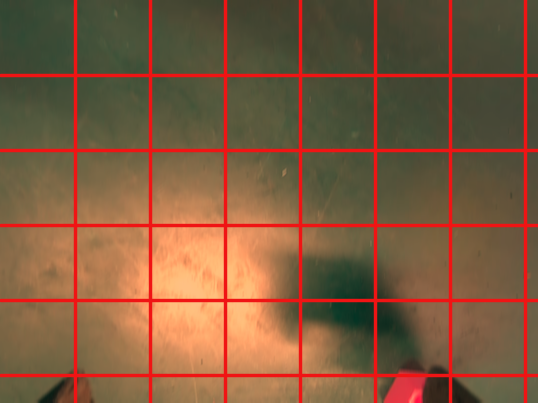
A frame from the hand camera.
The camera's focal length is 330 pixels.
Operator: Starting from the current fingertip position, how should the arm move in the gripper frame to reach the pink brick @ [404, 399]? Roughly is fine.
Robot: right by 11 cm; down by 18 cm; forward by 9 cm
